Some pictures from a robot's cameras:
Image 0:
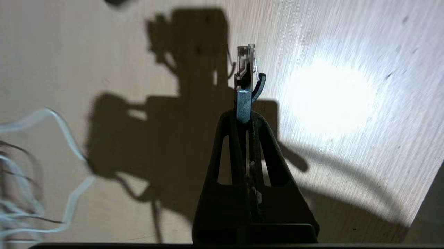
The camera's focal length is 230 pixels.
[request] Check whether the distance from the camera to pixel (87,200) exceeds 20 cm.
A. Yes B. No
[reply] A.
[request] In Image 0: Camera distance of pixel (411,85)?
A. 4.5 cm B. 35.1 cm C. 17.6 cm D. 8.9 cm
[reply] C.
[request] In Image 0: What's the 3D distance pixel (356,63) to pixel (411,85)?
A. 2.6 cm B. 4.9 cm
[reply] B.
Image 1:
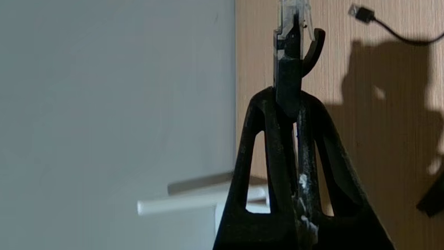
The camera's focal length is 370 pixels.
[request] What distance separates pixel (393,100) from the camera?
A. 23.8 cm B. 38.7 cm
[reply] B.
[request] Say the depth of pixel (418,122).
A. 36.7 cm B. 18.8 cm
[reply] A.
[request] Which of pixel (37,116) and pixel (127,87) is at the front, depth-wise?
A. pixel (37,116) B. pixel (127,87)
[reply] A.
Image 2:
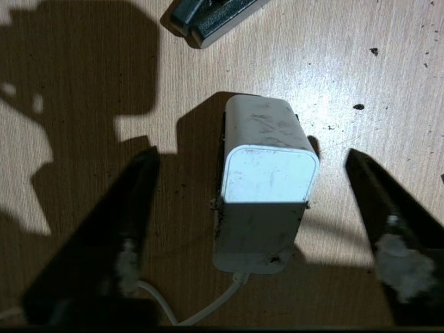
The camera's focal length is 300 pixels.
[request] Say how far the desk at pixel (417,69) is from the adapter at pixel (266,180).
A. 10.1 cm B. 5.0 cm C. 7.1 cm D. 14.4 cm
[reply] A.
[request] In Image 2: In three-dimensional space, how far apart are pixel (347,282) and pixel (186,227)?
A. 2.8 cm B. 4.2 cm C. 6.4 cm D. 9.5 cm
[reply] D.
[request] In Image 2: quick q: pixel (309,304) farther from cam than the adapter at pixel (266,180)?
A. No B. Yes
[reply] B.
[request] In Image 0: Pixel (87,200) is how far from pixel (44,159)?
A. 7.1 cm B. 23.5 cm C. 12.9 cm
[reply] A.
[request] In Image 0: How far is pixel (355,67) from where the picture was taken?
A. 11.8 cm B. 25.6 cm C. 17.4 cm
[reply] C.
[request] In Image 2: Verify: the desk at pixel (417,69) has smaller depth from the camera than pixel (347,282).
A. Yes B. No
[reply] A.
